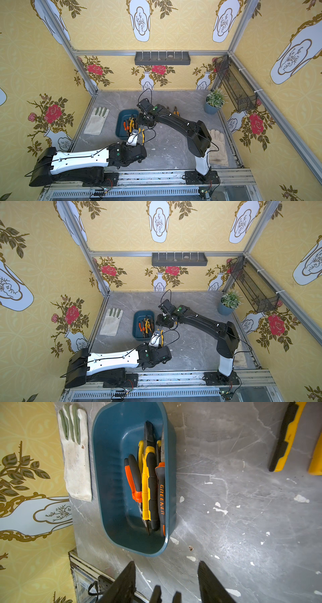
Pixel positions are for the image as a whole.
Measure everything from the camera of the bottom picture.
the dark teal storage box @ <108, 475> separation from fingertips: 224 mm
